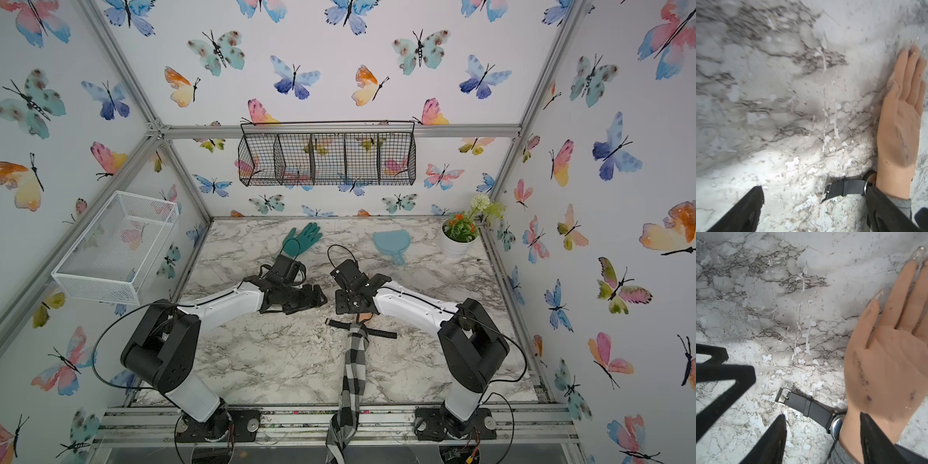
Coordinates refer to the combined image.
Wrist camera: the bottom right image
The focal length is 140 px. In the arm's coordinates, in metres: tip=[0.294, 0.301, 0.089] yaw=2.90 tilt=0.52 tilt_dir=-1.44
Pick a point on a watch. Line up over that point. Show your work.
Watch: at (813, 410)
Going straight down, the gripper lands at: (833, 389)
Offset right in the image ≈ -0.025 m
Offset up in the image ≈ -0.027 m
Image right, in the arm's axes = (cos(yaw), sin(yaw)) = (cos(2.90), sin(2.90)) = (-0.971, 0.239)
Image up, in the arm's axes = (-sin(yaw), cos(yaw)) = (-0.239, -0.971)
Move = offset right · image right + offset up · image up = -0.025 · (-0.971, 0.239) + (-0.027) · (-0.239, -0.971) = (0.031, 0.020) m
New position = tip + move = (0.294, 0.301) + (0.031, 0.020) = (0.325, 0.321) m
Distance to move = √(0.031² + 0.020²) = 0.037 m
Already lined up (within 0.02 m)? 0.037 ≥ 0.02, so no
